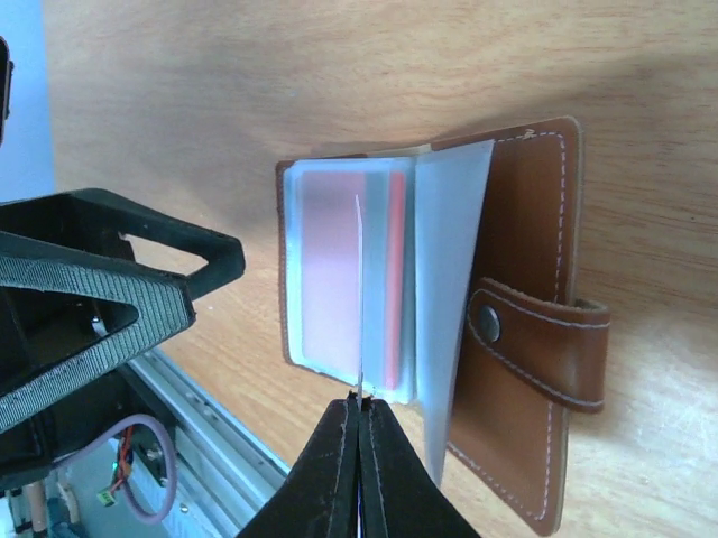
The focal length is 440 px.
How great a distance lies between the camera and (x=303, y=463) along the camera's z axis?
6.4 cm

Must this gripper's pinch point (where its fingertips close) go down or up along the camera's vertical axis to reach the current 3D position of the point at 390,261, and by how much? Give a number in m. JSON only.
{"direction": "up", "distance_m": 0.035}

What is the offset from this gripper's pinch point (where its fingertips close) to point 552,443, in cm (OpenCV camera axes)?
(5.0, 1.2, 1.8)

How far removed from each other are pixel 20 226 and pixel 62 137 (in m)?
0.405

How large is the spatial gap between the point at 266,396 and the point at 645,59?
0.766 ft

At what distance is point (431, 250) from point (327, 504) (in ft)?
0.347

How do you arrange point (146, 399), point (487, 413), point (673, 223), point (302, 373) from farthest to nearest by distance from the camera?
point (146, 399), point (302, 373), point (487, 413), point (673, 223)

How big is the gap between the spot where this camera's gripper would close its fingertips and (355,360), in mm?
90

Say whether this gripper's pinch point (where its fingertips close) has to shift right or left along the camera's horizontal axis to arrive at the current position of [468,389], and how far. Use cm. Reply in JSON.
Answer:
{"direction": "right", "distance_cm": 3.5}

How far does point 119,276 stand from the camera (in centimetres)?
12.8

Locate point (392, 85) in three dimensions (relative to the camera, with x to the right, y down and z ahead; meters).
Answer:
(0.014, -0.069, 0.168)

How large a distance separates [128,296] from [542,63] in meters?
0.141

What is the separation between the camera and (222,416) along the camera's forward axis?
32.7cm

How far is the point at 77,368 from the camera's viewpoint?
0.437 ft

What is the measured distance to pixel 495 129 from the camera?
0.142 m

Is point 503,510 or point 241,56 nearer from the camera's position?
point 503,510

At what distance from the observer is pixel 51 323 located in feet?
0.572

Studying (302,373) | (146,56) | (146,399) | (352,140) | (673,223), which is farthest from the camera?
(146,399)

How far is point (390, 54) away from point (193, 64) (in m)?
0.159

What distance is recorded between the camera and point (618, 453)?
0.421ft

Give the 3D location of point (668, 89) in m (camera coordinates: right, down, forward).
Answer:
(0.079, -0.044, 0.110)

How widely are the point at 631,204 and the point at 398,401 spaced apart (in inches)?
4.23

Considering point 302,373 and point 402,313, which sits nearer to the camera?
point 402,313

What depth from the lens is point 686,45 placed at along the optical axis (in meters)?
0.106

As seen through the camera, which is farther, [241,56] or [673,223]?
[241,56]

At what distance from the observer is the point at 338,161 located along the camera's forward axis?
0.179 meters

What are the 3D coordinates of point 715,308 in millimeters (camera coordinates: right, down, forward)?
(90, 11, 109)
